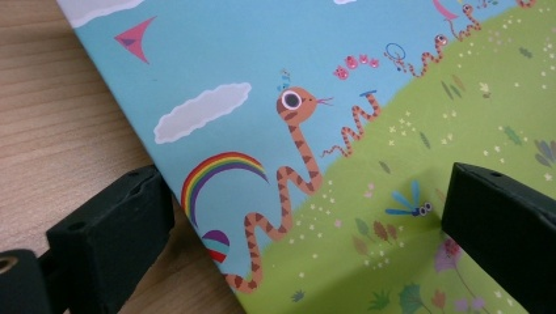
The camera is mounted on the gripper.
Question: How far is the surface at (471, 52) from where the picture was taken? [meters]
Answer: 0.115 meters

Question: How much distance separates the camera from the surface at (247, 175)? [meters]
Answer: 0.087 meters

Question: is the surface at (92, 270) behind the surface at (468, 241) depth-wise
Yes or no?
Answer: No

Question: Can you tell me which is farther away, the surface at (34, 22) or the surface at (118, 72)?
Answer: The surface at (34, 22)

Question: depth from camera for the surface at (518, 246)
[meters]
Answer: 0.066 meters

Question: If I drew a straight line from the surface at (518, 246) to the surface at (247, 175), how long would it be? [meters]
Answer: 0.070 meters

